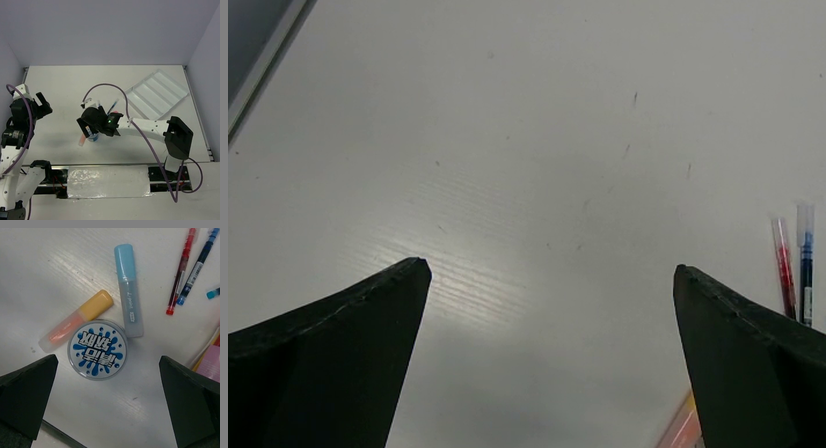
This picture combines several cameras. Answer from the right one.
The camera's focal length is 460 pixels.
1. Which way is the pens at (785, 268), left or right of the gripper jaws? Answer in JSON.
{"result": "right"}
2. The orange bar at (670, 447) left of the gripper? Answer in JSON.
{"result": false}
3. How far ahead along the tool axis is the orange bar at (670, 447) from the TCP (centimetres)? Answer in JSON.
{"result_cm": 1.0}
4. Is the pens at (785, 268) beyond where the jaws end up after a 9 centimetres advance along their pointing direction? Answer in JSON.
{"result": true}
